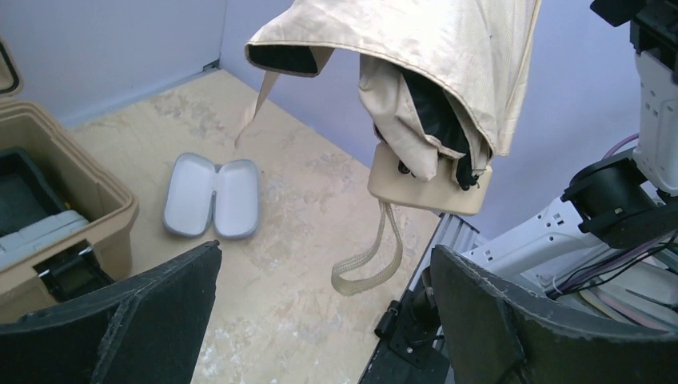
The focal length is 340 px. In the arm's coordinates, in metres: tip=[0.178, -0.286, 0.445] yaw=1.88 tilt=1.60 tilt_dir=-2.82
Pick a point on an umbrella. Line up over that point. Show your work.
Umbrella: pixel (416, 72)
Going straight down, the gripper lands: below the image
Offset right in the image ≈ 0.005 m
Offset up in the image ≈ 0.013 m
Image right, in the arm's axes = (cos(yaw), sin(yaw)) = (cos(1.88), sin(1.88)) = (-0.304, 0.953)
Image up, in the arm's axes = (-sin(yaw), cos(yaw)) = (-0.953, -0.304)
Move = offset right × image right + offset up × image up = 0.005 × (-0.304, 0.953) + 0.013 × (-0.953, -0.304) = (-0.014, 0.001) m
Target = tip + move = (0.178, -0.286) + (-0.014, 0.001) = (0.164, -0.285) m
Length of the move = √((-0.014)² + 0.001²) = 0.014 m
Already lined up (within 0.02 m)? 0.014 < 0.02, so yes
